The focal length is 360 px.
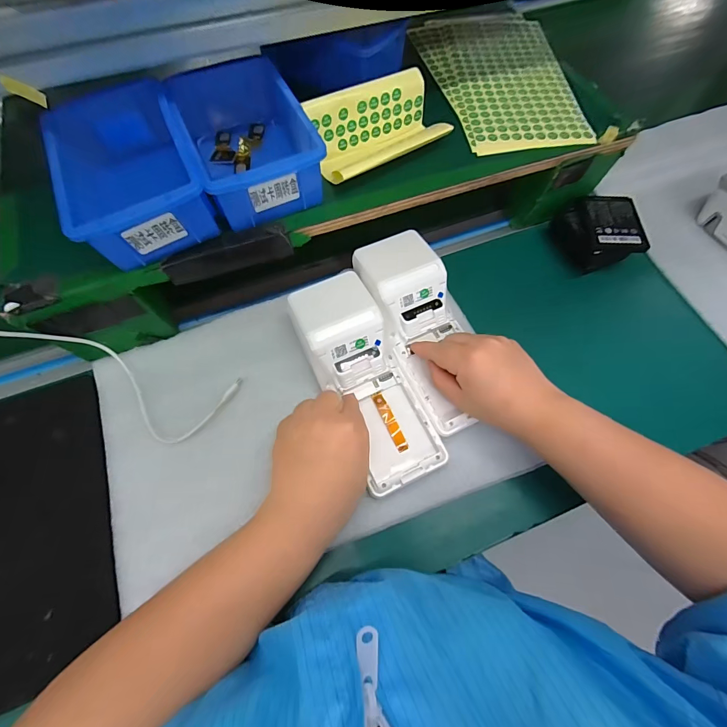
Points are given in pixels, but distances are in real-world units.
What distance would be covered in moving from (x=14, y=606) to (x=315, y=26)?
1.799 ft

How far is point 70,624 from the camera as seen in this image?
0.903ft

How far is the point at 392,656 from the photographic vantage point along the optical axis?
17.5 centimetres

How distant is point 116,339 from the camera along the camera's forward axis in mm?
350

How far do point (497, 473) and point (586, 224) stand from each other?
11.38 inches

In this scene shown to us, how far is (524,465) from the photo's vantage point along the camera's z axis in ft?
1.092

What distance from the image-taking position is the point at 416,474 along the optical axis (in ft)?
1.034

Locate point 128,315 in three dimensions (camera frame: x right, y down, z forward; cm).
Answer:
(-21.6, -4.4, 32.6)

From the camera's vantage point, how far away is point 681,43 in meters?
1.083

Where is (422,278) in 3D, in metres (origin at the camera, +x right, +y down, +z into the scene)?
(0.057, -0.081, 0.344)

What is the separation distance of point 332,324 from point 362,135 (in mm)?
184

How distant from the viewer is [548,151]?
35.1cm

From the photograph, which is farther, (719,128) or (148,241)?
(719,128)

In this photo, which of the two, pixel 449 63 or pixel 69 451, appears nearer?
pixel 69 451

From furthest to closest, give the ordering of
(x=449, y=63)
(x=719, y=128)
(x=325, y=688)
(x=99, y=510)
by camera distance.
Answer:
1. (x=719, y=128)
2. (x=449, y=63)
3. (x=99, y=510)
4. (x=325, y=688)

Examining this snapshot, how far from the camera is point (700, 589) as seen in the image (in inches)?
9.15

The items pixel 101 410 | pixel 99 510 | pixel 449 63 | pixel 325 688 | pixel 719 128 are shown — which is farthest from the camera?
pixel 719 128

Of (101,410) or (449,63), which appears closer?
(101,410)

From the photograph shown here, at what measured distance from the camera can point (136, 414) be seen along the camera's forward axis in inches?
13.41

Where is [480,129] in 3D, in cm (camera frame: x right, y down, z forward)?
(11.7, -23.5, 35.7)

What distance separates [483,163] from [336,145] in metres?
0.142

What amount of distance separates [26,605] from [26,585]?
15 millimetres

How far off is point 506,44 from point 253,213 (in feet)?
1.252
